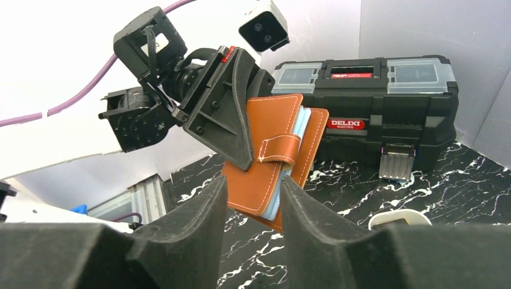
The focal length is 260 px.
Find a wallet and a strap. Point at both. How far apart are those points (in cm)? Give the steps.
Wallet: at (286, 124), depth ≈ 20.7 cm
Strap: at (279, 147), depth ≈ 19.2 cm
Difference across the image ≈ 1.9 cm
Depth difference = 20.7 - 19.2 = 1.5 cm
Distance = √(difference across the image² + depth difference²) = √(1.9² + 1.5²) = 2.4 cm
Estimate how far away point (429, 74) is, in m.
0.531
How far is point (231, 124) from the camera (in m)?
0.244
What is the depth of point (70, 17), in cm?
49.5
